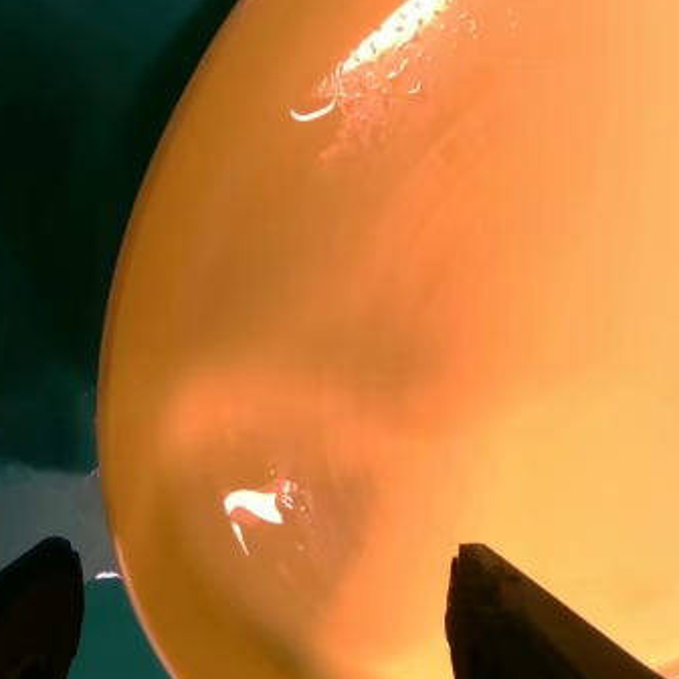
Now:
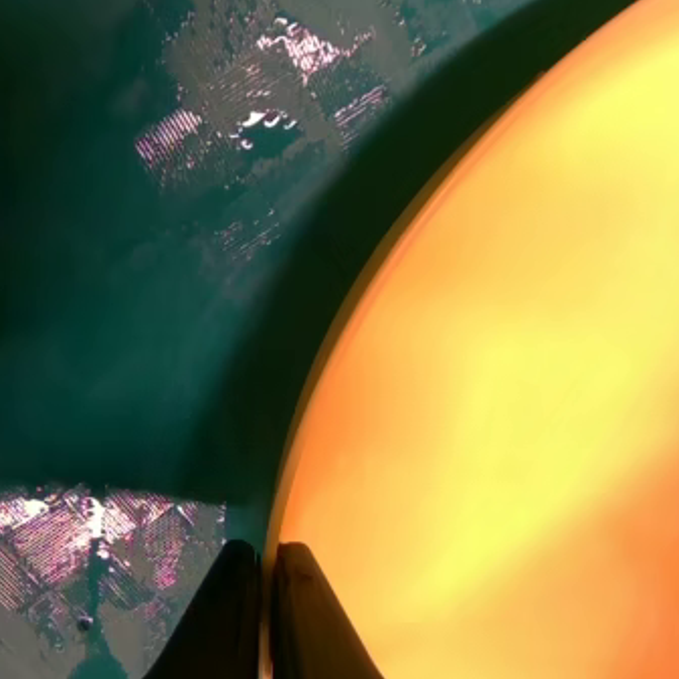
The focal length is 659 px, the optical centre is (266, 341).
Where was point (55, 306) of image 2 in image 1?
[106, 172]
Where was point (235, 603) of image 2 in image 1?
on the gripper
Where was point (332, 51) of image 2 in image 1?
out of view
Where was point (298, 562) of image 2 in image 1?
on the gripper
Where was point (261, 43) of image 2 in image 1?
out of view
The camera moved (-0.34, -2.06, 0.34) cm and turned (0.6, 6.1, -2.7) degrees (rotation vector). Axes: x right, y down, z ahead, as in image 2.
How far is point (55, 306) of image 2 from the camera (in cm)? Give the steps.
In image 1: (106, 172)
Lens distortion: small
With the camera's turn undone = (106, 172) rotated by (-0.6, -6.1, 2.7) degrees = (38, 165)
Shift in y = 165 - 306 = -141 px
Pixels from centre = 165 - 341 = -176 px
Depth = (focal length * move down - pixels from centre * move ahead) / shift = (659 * (-2.06) - (-176) * 0.34) / (-141) = (-1357.54 - (-59.84)) / (-141) = -1297.7 / (-141) = 9.2 cm
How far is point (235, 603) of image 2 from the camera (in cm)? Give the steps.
In image 1: it moves with the camera, so can't triangulate
Depth by eye ≈ 7.3 cm
